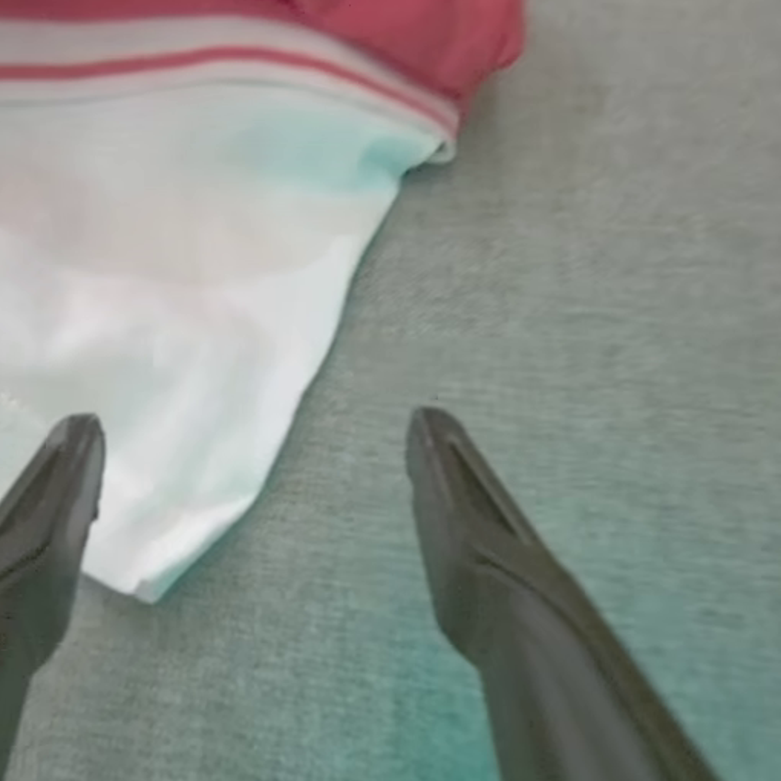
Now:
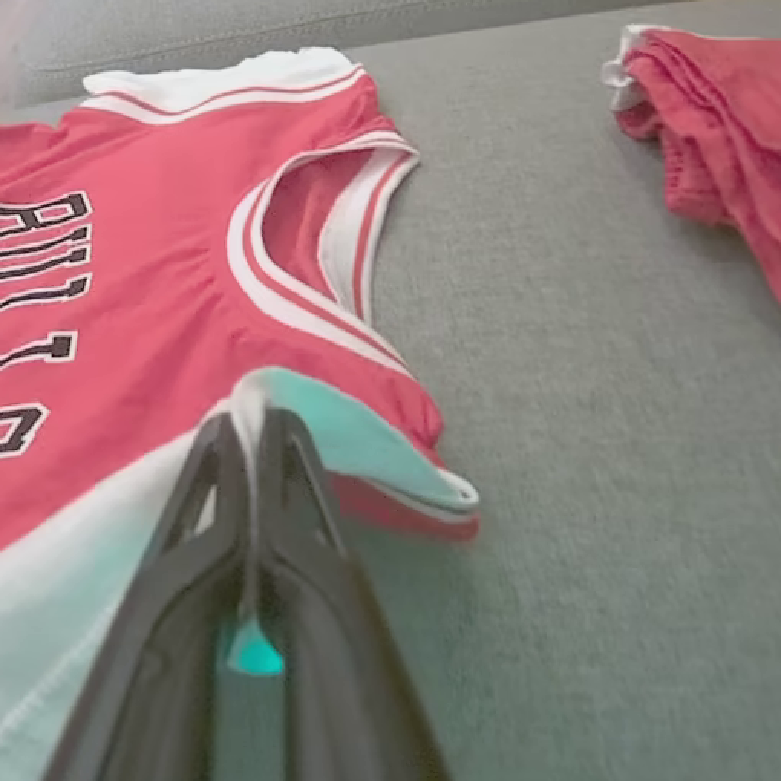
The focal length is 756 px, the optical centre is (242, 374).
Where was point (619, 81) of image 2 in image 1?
out of view
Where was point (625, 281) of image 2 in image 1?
out of view
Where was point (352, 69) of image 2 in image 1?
out of view
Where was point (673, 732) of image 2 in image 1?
out of view
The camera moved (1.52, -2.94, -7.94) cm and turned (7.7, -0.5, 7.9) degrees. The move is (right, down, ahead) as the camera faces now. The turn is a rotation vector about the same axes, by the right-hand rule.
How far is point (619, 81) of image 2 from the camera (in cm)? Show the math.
Match in image 1: out of view, so can't triangulate
Estimated depth ≈ 29.8 cm
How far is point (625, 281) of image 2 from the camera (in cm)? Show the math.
Match in image 1: out of view, so can't triangulate
Estimated depth ≈ 25.8 cm
